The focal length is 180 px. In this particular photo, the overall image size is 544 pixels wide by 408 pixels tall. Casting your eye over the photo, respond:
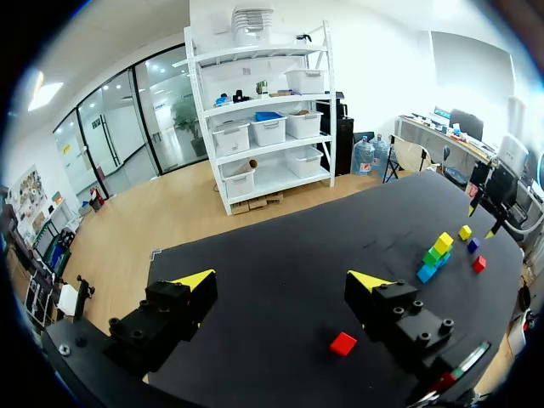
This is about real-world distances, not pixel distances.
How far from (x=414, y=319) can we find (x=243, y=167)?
158.6 centimetres

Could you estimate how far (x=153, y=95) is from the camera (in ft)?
6.090

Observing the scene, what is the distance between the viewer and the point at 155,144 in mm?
2362

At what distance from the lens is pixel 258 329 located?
0.251 meters

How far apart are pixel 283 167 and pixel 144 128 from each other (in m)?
2.411

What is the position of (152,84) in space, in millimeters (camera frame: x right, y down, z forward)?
(-1977, -1913, 1731)

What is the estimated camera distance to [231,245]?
410mm

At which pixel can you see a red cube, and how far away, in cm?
(343, 344), 19.4 cm

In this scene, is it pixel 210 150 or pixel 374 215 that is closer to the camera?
pixel 374 215

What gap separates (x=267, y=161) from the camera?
1.935m

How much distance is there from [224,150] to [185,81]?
1.846 metres

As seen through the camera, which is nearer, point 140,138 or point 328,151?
point 328,151

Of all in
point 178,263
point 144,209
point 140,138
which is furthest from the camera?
point 140,138

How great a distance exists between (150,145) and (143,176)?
25.75 inches

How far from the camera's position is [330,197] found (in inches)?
67.93

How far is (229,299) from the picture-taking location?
300 millimetres

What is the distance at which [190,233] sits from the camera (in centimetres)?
149.7

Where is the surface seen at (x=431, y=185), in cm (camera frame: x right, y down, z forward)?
(62.3, -9.1, 53.8)
